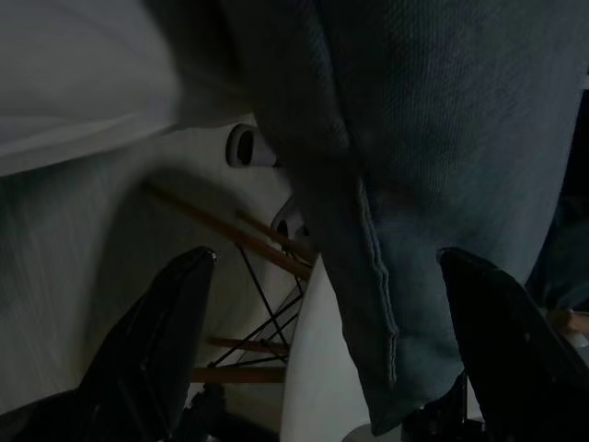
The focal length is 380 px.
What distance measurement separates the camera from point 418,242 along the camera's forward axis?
0.436 ft

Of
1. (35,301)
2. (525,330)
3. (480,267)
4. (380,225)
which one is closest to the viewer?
(525,330)

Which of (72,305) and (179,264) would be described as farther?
(72,305)

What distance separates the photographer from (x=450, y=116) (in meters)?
0.092

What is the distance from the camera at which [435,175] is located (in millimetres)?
106

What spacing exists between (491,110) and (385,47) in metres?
0.036

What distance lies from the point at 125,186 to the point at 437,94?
2.083 ft

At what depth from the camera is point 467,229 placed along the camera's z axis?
0.132 meters

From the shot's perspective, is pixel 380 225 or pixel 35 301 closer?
pixel 380 225

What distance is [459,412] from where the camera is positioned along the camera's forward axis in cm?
30.3

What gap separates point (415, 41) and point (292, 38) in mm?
27

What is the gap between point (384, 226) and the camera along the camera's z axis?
0.126 metres

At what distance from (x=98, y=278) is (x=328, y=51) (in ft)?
2.110

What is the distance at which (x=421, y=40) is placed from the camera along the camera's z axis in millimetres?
79

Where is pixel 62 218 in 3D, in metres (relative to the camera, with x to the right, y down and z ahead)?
(-0.337, 0.000, 0.542)

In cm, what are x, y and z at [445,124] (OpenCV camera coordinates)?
(3.7, -2.3, 9.4)

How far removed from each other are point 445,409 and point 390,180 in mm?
276

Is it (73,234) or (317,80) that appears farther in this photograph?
(73,234)

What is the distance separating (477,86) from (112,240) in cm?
65.2

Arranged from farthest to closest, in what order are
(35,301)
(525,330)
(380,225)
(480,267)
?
(35,301), (380,225), (480,267), (525,330)

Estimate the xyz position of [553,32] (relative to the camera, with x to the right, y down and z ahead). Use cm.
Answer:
(6.3, -4.6, 9.2)

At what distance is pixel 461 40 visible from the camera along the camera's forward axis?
0.081m

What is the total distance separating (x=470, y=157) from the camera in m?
0.104
